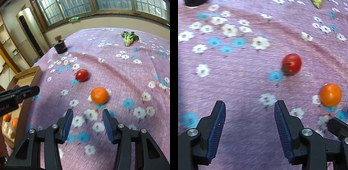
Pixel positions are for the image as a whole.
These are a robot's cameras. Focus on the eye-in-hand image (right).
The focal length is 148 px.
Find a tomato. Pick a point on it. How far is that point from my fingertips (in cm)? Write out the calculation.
Where the fingertips would meet: pixel (249, 104), depth ≈ 13.1 cm
Tomato: pixel (291, 64), depth ≈ 19.6 cm
Ahead = object depth - fingertip depth = 19.6 - 13.1 = 6.5 cm
Right of the fingertips ≈ 5.8 cm
Down from the fingertips ≈ -3.8 cm
Straight-line distance = √(ahead² + right² + down²) = √(6.5² + 5.8² + (-3.8)²) = 9.5 cm
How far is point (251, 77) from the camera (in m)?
0.206
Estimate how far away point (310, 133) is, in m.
0.074
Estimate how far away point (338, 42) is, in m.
0.268
